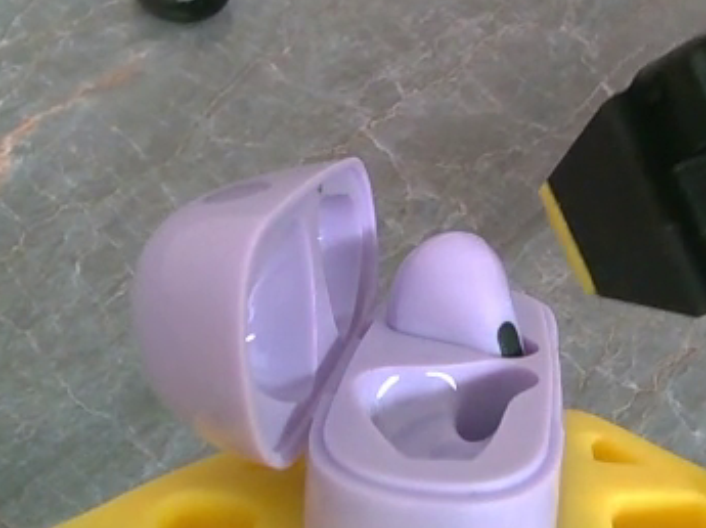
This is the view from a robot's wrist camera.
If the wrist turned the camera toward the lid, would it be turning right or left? Left
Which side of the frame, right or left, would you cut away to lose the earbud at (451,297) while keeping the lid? Right
